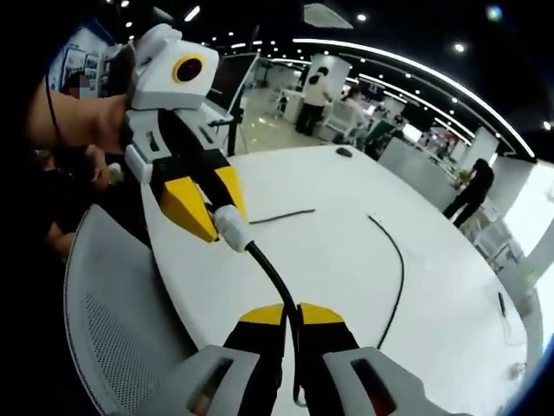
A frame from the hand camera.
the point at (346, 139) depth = 278.4 cm
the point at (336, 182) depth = 66.8 cm
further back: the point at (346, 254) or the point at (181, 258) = the point at (346, 254)
